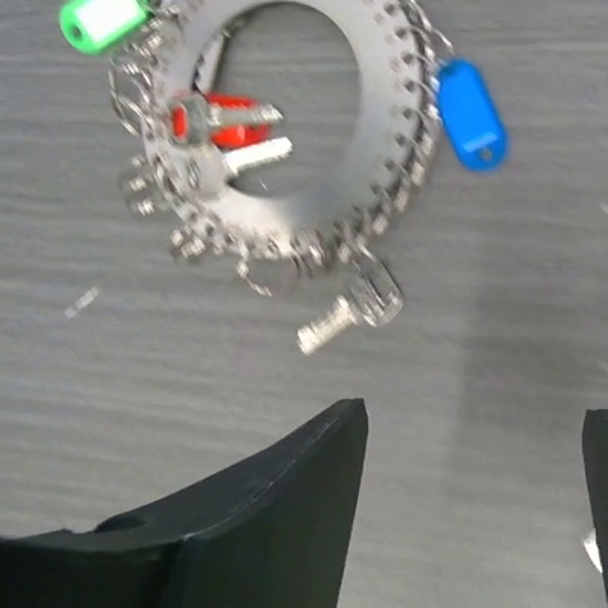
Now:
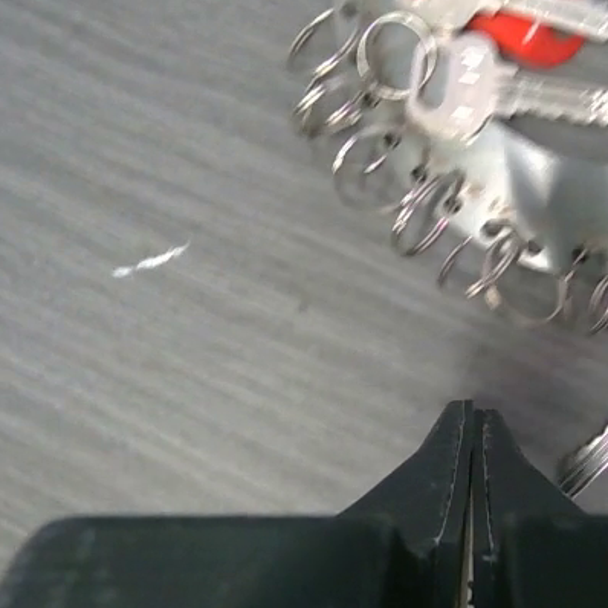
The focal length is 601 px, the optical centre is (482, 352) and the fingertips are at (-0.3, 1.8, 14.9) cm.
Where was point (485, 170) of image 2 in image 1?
[234, 214]
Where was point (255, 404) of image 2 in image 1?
[154, 357]
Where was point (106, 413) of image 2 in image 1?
[80, 393]
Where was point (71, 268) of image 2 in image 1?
[43, 320]
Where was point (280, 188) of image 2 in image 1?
[134, 240]
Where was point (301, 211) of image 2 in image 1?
[148, 248]
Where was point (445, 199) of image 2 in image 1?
[222, 236]
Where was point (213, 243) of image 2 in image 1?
[111, 280]
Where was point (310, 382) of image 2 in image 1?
[178, 334]
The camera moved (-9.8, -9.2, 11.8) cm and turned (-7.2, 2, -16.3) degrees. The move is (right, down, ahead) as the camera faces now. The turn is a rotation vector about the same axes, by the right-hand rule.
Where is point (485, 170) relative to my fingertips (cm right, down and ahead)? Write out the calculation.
Match in image 1: (234, 214)
Lens distortion: small
Corrected for the turn = (234, 214) rotated by (7.2, -2, 16.3) degrees = (260, 58)
Shift in x = 260 − 485 = -225 px
Pixels from centre = 260 − 482 = -222 px
Depth = (focal length × move right − pixels from centre × move ahead) / shift = (601 × (-9.8) − (-222) × 11.8) / (-225) = (-5889.8 − (-2619.6)) / (-225) = -3270.2 / (-225) = 14.5 cm
Right of the camera = (x − centre x) × depth / focal length = (485 − 482) × 14.5 / 601 = 0.1 cm
Down from the camera = (y − centre y) × depth / focal length = (170 − 352) × 14.5 / 601 = -4.4 cm
From the fingertips = (right, down, depth) − fingertips = (0.1, -4.4, 14.5) − (-0.3, 1.8, 14.9) = (0.4, -6.2, -0.4) cm
Between the fingers? no
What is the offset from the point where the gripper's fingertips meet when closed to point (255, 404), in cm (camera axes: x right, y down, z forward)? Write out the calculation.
Match in image 1: (154, 357)
Lens distortion: small
Corrected for the turn = (154, 357) rotated by (7.2, -2, 16.3) degrees = (144, 182)
Shift in y = 182 − 404 = -222 px
Pixels from centre = 182 − 352 = -170 px
Depth = (focal length × move down − pixels from centre × move ahead) / shift = (601 × (-9.2) − (-170) × 11.8) / (-222) = (-5529.2 − (-2006)) / (-222) = -3523.2 / (-222) = 15.9 cm
Right of the camera = (x − centre x) × depth / focal length = (255 − 482) × 15.9 / 601 = -6.0 cm
Down from the camera = (y − centre y) × depth / focal length = (404 − 352) × 15.9 / 601 = 1.4 cm
From the fingertips = (right, down, depth) − fingertips = (-6.0, 1.4, 15.9) − (-0.3, 1.8, 14.9) = (-5.7, -0.4, 1.0) cm
Between the fingers? no
